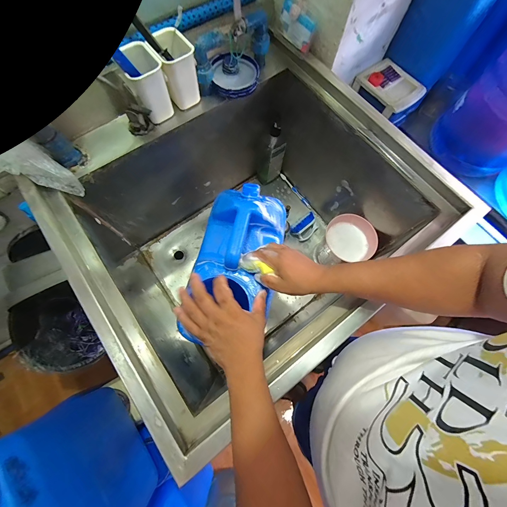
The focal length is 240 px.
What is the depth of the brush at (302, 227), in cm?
86.8
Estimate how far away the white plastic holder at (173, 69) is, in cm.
51.7
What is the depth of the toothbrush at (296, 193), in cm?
93.1
